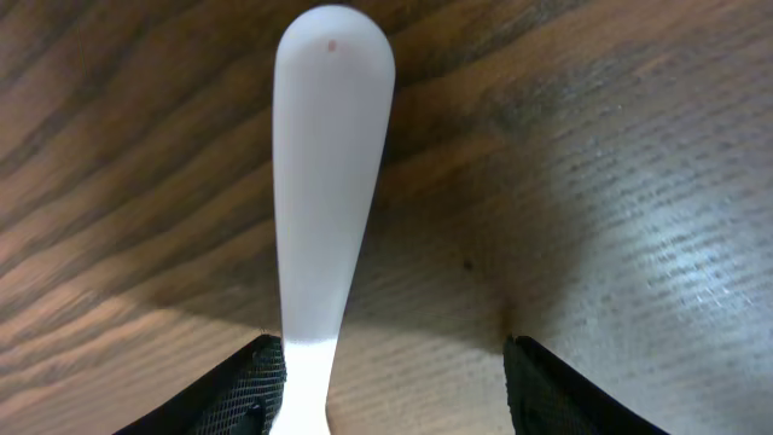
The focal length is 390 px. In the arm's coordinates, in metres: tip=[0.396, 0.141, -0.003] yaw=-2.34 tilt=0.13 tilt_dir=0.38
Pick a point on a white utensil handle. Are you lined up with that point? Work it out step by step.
White utensil handle: at (327, 181)
Going straight down, the gripper lands at: (389, 335)
Gap right in the picture ≈ -0.013 m
Gap up in the picture ≈ 0.043 m
Picture right, in the arm's axes = (cos(yaw), sin(yaw)) = (cos(-2.34), sin(-2.34)) = (-0.696, -0.718)
Picture up, in the arm's axes = (-sin(yaw), cos(yaw)) = (0.718, -0.696)
Move = gap right × picture right + gap up × picture up = -0.013 × (-0.696, -0.718) + 0.043 × (0.718, -0.696) = (0.040, -0.021) m
New position = tip + move = (0.396, 0.141) + (0.040, -0.021) = (0.436, 0.120) m
Distance to move = √(0.040² + (-0.021)²) = 0.045 m
Lined up (within 0.02 m)? 0.045 ≥ 0.02, so no
